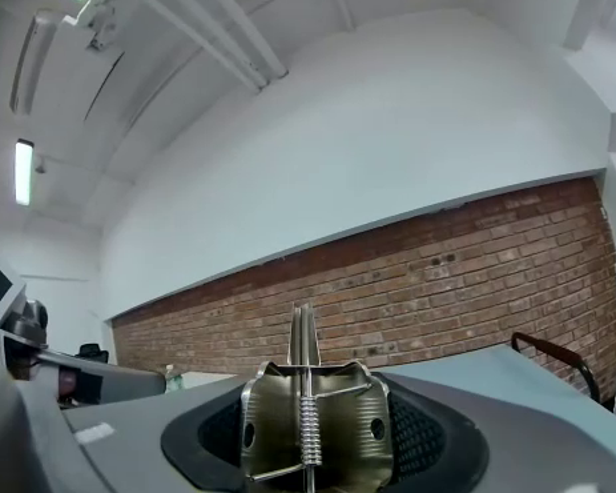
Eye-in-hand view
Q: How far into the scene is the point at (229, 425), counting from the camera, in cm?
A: ~5.9 cm
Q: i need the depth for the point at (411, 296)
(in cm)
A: ~82.1 cm
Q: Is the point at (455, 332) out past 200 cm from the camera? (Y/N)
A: N
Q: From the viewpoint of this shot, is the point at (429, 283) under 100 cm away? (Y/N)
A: Y
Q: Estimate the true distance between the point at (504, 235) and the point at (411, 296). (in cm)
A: ~53.3 cm
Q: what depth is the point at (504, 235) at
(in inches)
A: ~26.9 in
